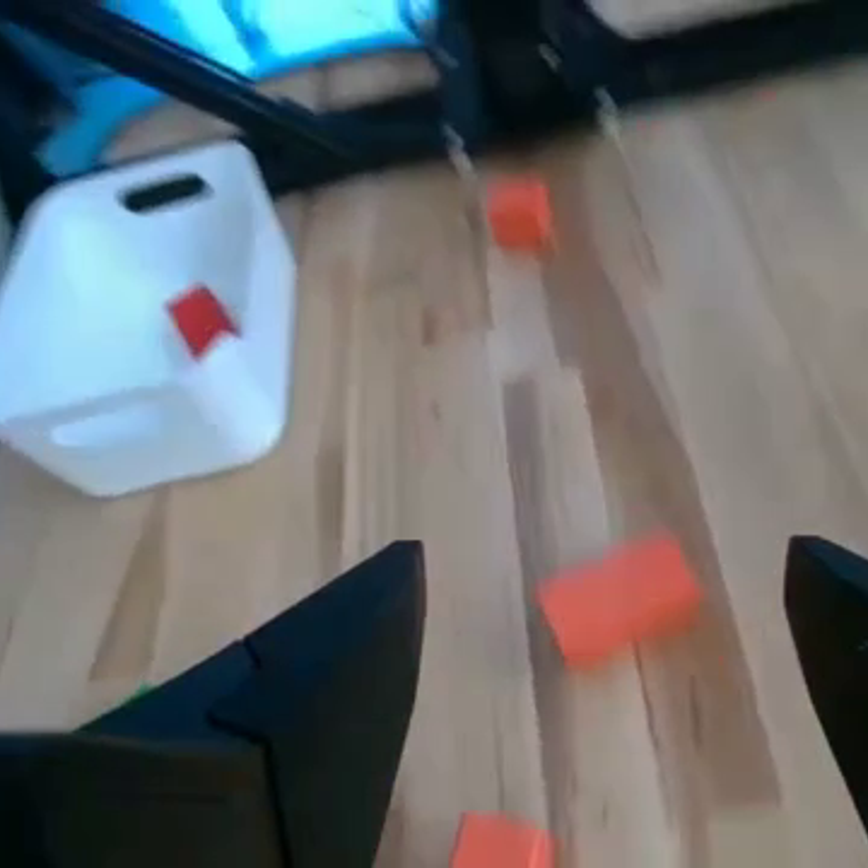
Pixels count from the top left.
Question: 280 mm forward along the gripper axis — would that still leave it short of the orange block @ (616, 594)? Return a boolean.
Answer: false

Question: How far vertically does the orange block @ (616, 594) sit from the gripper's forward line, in the gripper's own frame? Give it in mm.
Answer: down by 115

